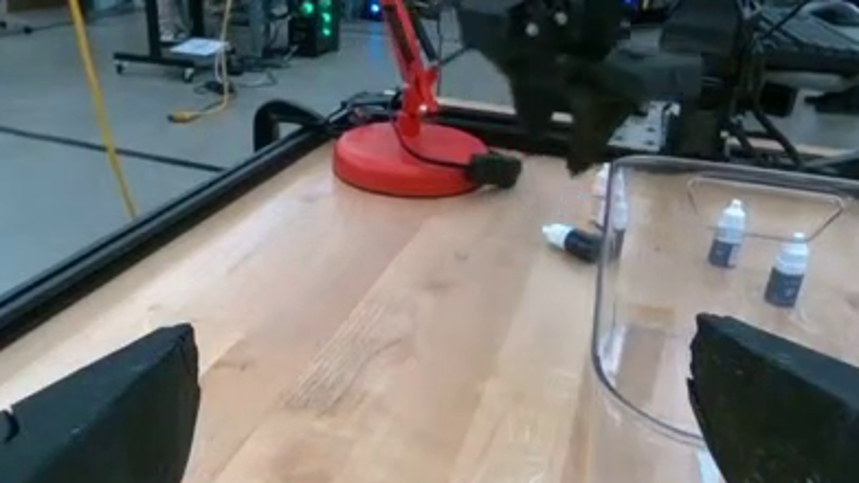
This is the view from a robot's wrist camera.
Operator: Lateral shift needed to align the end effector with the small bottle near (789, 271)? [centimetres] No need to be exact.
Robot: right by 26
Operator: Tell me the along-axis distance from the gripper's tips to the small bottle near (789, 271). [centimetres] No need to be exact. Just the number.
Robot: 32
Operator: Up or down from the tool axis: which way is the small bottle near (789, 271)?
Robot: down
